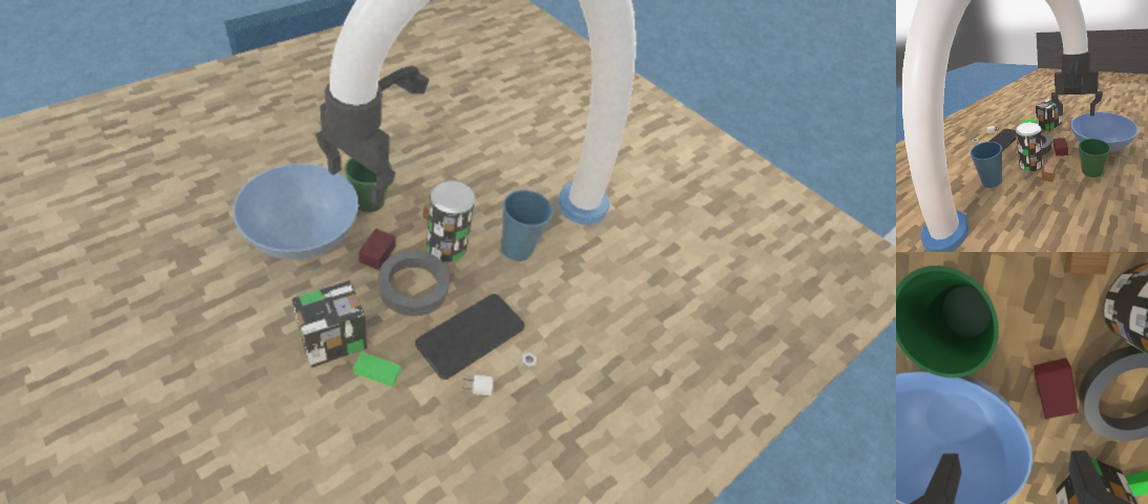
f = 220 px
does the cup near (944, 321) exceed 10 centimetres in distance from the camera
yes
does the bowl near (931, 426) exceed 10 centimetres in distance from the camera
yes
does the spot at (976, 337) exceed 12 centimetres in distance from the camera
yes
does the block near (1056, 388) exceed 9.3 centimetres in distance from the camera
yes
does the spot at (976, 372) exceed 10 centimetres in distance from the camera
yes
